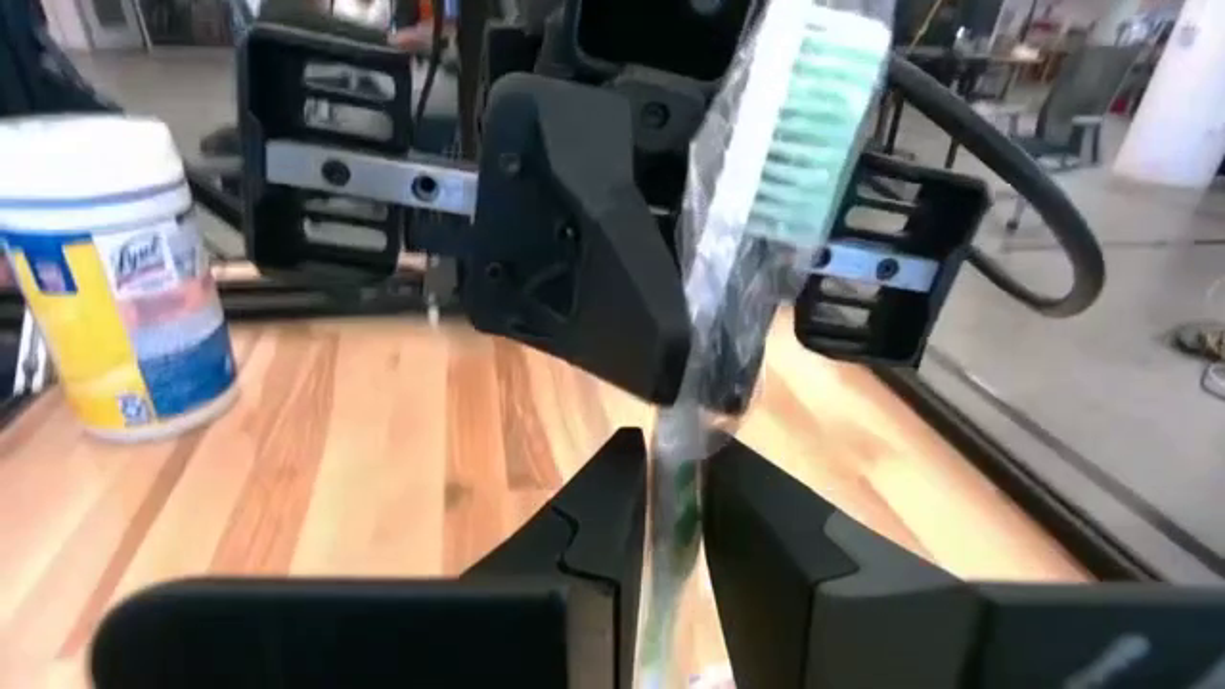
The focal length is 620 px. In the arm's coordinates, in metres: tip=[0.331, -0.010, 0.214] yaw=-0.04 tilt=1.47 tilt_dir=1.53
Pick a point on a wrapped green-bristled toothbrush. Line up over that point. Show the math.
Wrapped green-bristled toothbrush: pixel (785, 142)
Spot straight below the gripper: (672, 453)
Gap right in the picture ≈ 0.012 m
Gap up in the picture ≈ 0.003 m
Picture right, in the arm's axes = (cos(yaw), sin(yaw)) = (cos(-0.04), sin(-0.04)) = (0.999, -0.040)
Picture up, in the arm's axes = (-sin(yaw), cos(yaw)) = (0.040, 0.999)
Move = gap right × picture right + gap up × picture up = 0.012 × (0.999, -0.040) + 0.003 × (0.040, 0.999) = (0.012, 0.003) m
Target = tip + move = (0.331, -0.010) + (0.012, 0.003) = (0.343, -0.007) m
Length of the move = √(0.012² + 0.003²) = 0.012 m
Already lined up (within 0.02 m)? 0.012 < 0.02, so yes
